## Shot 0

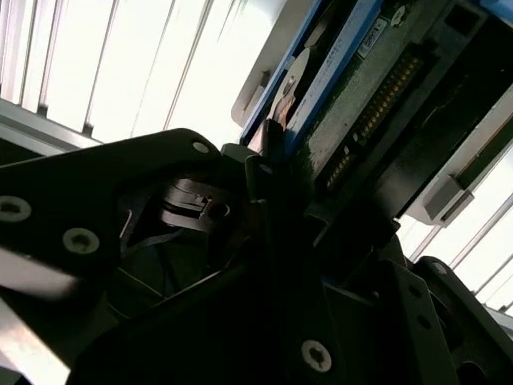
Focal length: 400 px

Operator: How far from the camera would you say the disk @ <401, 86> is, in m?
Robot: 0.099m.
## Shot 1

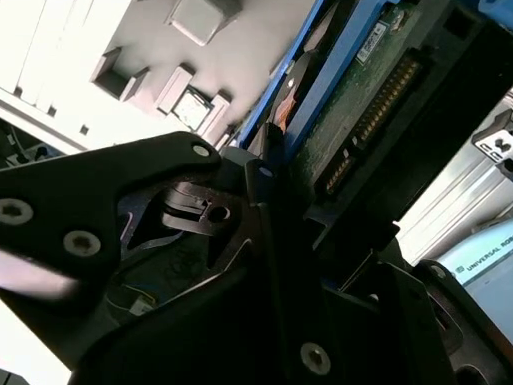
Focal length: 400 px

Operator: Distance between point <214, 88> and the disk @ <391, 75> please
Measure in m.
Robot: 0.339m.
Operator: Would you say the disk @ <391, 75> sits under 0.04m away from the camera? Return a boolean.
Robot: False
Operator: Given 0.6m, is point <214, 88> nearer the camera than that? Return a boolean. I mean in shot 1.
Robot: True
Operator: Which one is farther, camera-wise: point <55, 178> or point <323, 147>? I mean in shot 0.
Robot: Point <323, 147>.
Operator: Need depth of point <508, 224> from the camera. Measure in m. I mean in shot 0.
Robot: 0.349m.
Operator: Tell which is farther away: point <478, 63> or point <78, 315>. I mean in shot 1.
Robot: Point <478, 63>.
